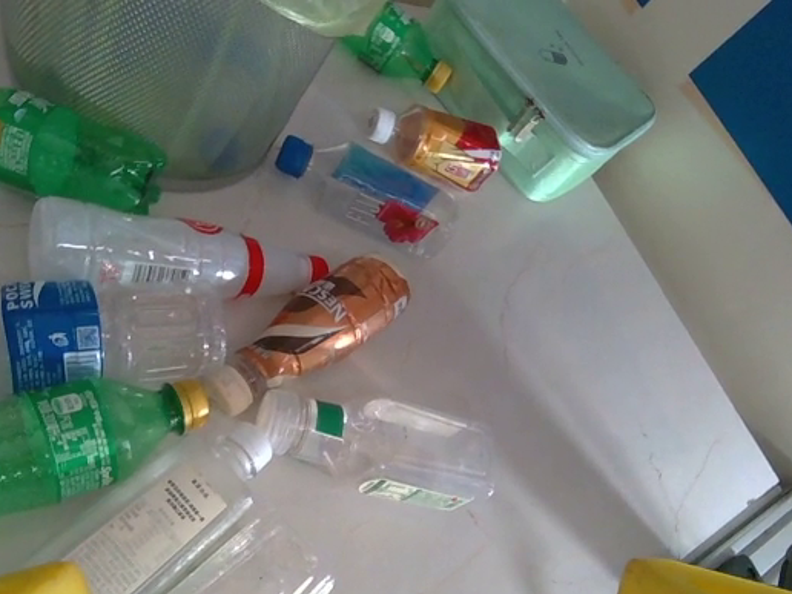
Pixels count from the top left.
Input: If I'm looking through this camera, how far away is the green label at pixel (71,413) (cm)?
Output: 30.0 cm.
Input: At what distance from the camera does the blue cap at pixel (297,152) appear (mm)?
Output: 492 mm.
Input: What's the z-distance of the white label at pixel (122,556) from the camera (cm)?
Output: 28.6 cm.
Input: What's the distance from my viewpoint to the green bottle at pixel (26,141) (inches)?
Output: 14.3 in.
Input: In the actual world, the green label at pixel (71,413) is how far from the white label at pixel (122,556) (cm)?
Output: 7.5 cm.
